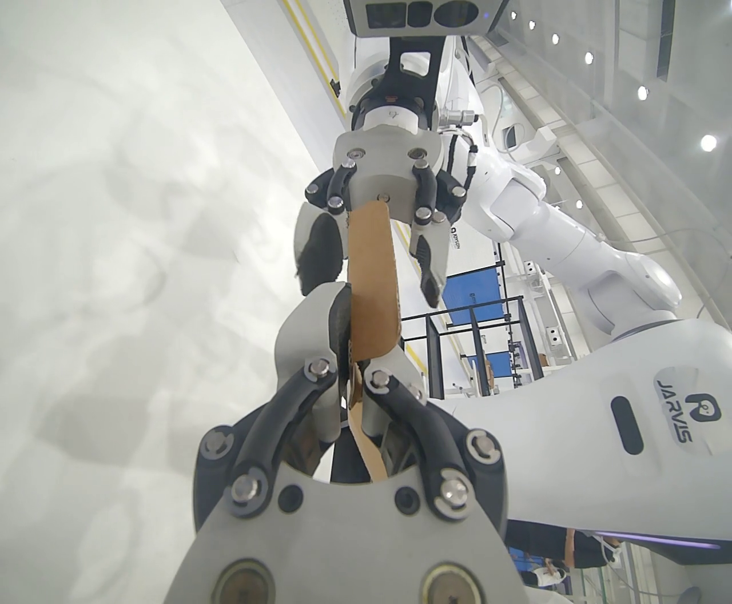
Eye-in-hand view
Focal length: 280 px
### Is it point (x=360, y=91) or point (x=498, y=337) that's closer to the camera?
Point (x=360, y=91).

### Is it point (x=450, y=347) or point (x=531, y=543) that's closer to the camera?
Point (x=531, y=543).

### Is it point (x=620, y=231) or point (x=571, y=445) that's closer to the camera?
Point (x=571, y=445).

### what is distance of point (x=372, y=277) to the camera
0.12m.

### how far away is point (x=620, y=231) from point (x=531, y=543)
4.45m.

